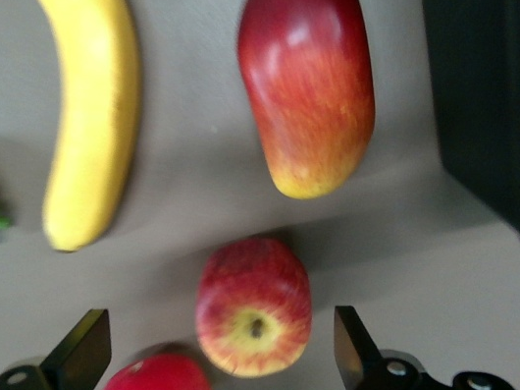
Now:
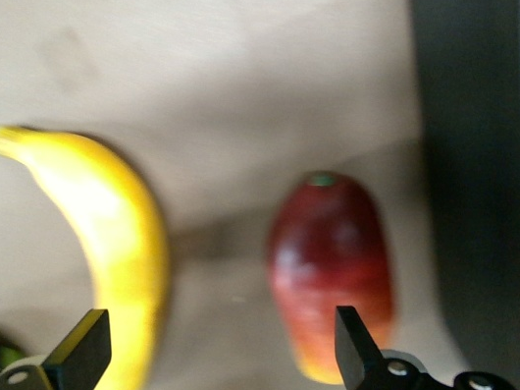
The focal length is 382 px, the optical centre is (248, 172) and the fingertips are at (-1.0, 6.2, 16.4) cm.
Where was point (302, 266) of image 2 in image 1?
[271, 50]
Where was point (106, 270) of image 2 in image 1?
[72, 49]
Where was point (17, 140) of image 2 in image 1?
out of view
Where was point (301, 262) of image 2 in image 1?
[270, 46]
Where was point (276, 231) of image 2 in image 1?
[246, 13]
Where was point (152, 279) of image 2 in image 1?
[119, 66]
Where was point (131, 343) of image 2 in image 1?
[94, 136]
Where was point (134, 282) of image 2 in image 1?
[100, 63]
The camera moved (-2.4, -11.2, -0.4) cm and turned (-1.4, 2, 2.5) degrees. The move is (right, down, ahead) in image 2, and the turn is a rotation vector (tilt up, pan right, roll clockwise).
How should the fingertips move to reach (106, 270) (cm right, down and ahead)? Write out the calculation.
Match in image 1: (72, 49)
Lens distortion: small
Corrected for the turn = (72, 49) rotated by (1.4, -2, -2.5) degrees = (48, 45)
Disparity in y = 45 - 270 = -225 px
Pixels from centre = 45 - 172 = -127 px
Depth = (focal length * move down - pixels from centre * move ahead) / disparity = (382 * (-11.2) - (-127) * (-0.4)) / (-225) = (-4278.4 - 50.8) / (-225) = -4329.2 / (-225) = 19.2 cm
Right of the camera = (x - centre x) * depth / focal length = (106 - 248) * 19.2 / 382 = -7.1 cm
Down from the camera = (y - centre y) * depth / focal length = (270 - 172) * 19.2 / 382 = 4.9 cm
From the fingertips = (right, down, depth) - fingertips = (-7.1, 4.9, 19.2) - (-1.0, 6.2, 16.4) = (-6.1, -1.3, 2.8) cm
Between the fingers? no
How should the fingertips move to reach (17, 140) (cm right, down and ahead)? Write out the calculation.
Match in image 1: out of view, so can't triangulate
Depth by eye ≈ 19.7 cm
Right of the camera ≈ -12.1 cm
Down from the camera ≈ -1.6 cm
From the fingertips = (right, down, depth) - fingertips = (-12.1, -1.6, 19.7) - (-1.0, 6.2, 16.4) = (-11.1, -7.8, 3.3) cm
Between the fingers? no
